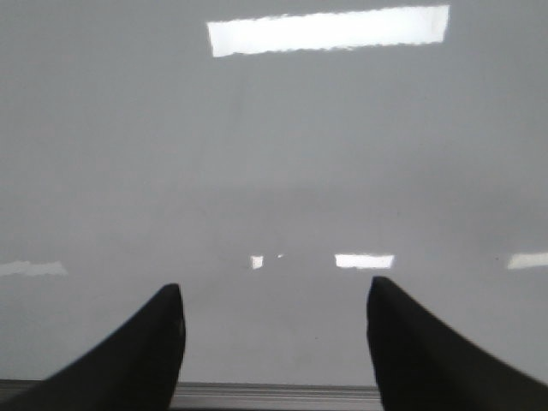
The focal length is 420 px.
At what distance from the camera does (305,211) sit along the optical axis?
1.057 feet

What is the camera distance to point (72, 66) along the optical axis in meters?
0.333

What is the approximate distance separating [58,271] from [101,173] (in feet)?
0.273

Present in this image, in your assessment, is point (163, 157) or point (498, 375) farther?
point (163, 157)

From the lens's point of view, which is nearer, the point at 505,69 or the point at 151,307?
the point at 151,307

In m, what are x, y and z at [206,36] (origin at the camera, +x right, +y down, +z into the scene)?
(-0.055, -0.125, 0.328)

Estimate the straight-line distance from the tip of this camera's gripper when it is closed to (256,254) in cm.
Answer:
20.7

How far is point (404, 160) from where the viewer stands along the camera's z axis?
31.9cm

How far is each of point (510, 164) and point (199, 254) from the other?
0.800 ft

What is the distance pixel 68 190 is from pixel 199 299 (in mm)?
134

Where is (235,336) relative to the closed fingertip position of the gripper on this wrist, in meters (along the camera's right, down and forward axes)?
(-0.033, 0.075, 0.205)

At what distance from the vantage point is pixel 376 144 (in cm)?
32.1

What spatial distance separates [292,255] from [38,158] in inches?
8.44

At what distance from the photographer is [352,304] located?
0.318 m

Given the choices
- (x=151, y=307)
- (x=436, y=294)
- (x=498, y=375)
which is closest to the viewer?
(x=498, y=375)

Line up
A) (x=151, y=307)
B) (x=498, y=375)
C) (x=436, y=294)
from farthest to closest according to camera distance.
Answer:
1. (x=436, y=294)
2. (x=151, y=307)
3. (x=498, y=375)

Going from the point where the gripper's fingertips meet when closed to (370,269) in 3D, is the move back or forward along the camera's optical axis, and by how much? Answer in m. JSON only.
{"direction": "forward", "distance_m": 0.201}

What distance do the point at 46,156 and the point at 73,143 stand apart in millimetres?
24

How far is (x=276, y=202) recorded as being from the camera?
324 mm

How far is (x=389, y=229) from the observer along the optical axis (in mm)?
318

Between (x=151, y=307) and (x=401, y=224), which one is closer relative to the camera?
(x=151, y=307)

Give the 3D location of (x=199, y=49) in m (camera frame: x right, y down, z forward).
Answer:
(-0.061, -0.115, 0.328)

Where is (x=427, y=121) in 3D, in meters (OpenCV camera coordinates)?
(0.114, -0.057, 0.319)

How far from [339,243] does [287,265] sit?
0.043 metres

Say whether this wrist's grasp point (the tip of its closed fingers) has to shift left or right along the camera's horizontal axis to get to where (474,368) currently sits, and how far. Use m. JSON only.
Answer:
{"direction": "right", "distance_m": 0.033}

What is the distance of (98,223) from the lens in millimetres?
330

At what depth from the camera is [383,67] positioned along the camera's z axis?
1.053 ft
